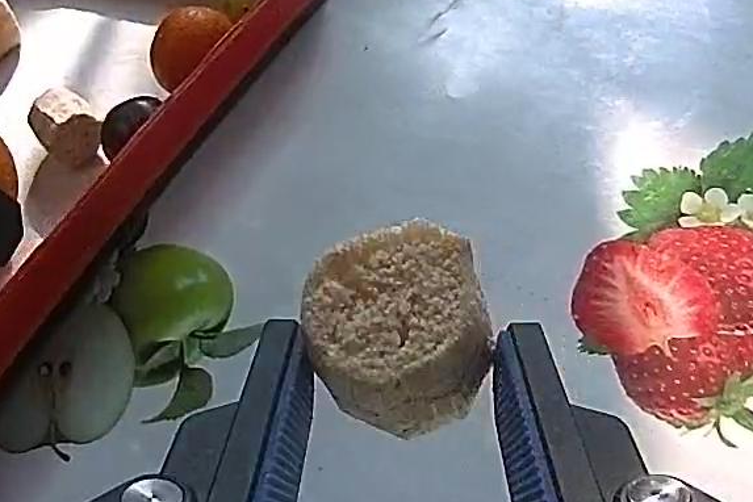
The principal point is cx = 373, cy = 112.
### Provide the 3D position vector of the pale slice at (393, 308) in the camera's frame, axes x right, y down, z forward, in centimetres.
[0.0, 2.4, 11.0]

